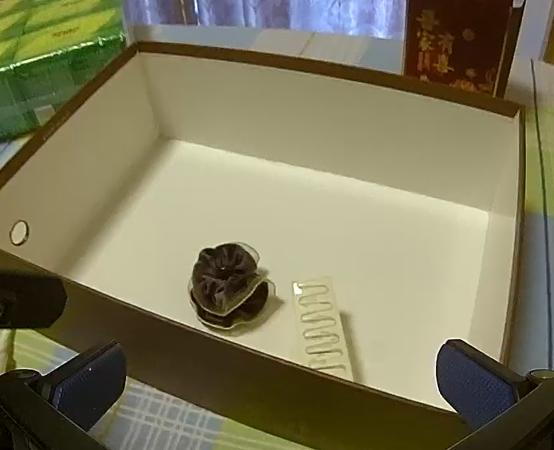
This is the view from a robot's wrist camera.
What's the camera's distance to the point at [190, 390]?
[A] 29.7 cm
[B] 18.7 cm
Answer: [A]
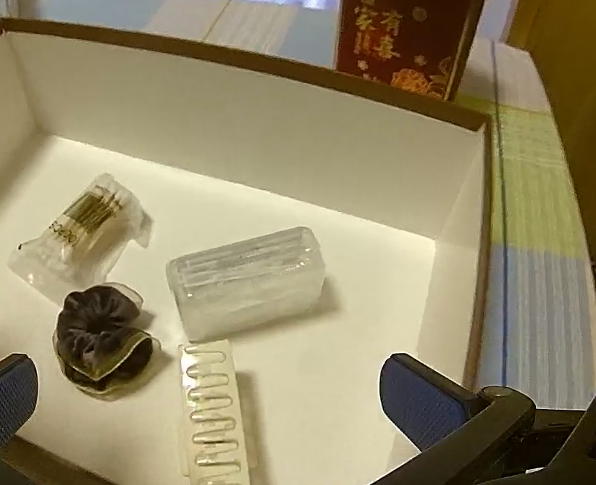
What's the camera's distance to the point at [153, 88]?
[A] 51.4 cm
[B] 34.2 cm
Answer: [B]
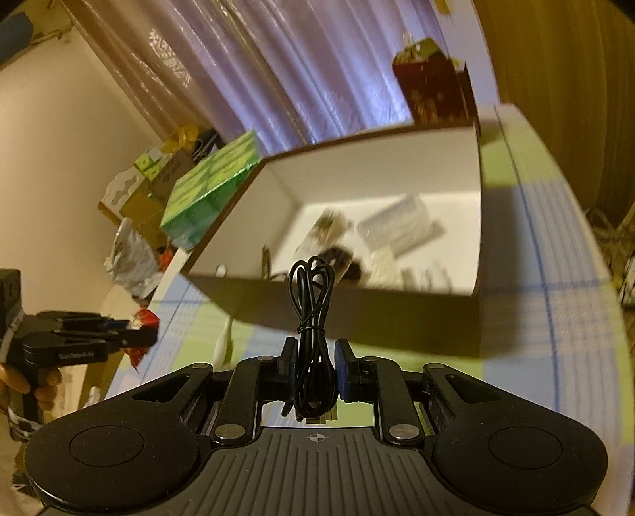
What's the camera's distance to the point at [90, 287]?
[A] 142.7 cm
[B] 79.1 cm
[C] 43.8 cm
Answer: [A]
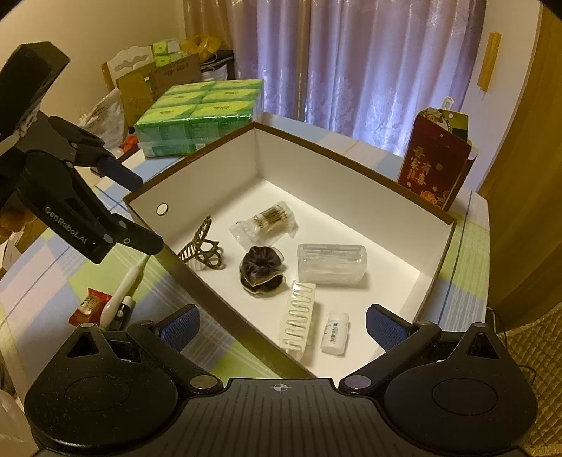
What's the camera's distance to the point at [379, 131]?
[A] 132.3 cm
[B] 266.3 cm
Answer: [A]
